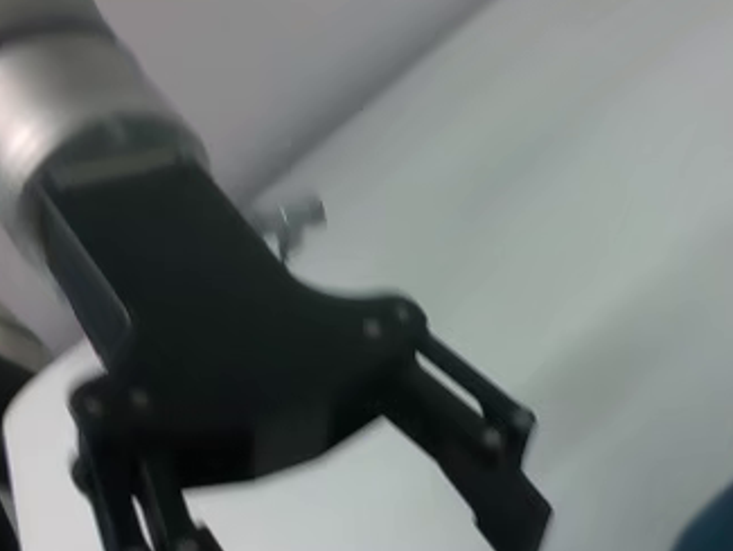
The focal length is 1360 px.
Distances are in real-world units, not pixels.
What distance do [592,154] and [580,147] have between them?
0.01m

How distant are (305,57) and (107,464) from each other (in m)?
0.59

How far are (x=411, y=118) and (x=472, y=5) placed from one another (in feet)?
0.37

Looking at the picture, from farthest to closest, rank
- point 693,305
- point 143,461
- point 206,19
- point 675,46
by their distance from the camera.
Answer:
1. point 206,19
2. point 675,46
3. point 693,305
4. point 143,461

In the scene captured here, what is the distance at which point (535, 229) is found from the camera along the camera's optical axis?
0.60 m

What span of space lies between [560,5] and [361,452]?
1.105 ft

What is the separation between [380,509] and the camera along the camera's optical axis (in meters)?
0.52

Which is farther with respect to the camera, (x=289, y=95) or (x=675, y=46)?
(x=289, y=95)

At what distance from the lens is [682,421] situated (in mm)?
445

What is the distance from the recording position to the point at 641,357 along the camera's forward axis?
484 mm

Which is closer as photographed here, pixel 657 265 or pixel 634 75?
pixel 657 265

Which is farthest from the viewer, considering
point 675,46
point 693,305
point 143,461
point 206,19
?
point 206,19

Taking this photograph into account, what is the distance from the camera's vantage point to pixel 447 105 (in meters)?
0.77

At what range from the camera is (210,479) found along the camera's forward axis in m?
0.29

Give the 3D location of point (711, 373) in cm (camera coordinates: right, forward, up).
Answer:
(11.6, 45.3, -3.3)

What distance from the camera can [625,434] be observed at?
0.46 m

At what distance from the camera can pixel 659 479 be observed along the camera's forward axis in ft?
1.41

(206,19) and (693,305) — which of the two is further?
(206,19)

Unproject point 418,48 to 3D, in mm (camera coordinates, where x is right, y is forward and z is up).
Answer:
(33, 866, 141)

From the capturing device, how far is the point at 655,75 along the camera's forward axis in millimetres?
644

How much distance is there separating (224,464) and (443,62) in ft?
1.87

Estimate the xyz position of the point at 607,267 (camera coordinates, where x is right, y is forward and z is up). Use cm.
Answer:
(9.7, 54.3, 0.3)

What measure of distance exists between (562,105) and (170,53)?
257 mm
